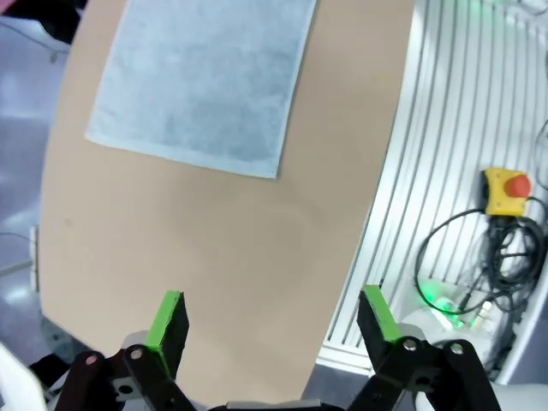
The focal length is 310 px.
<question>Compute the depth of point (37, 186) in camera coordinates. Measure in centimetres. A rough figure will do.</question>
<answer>Looking through the camera, point (37, 186) is about 162 centimetres away.</answer>
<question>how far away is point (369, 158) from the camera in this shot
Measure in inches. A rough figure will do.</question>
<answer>The distance between the lens and point (369, 158) is 15 inches.</answer>
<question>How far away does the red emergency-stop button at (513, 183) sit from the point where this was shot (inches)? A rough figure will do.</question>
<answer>The distance from the camera to the red emergency-stop button at (513, 183) is 15 inches.</answer>
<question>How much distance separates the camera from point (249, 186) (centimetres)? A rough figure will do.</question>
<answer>Point (249, 186) lies at roughly 43 centimetres from the camera.</answer>
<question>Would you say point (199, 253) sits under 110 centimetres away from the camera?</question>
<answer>Yes</answer>
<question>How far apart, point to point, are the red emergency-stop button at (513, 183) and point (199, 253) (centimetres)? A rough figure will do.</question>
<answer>The distance from the red emergency-stop button at (513, 183) to point (199, 253) is 51 centimetres.</answer>
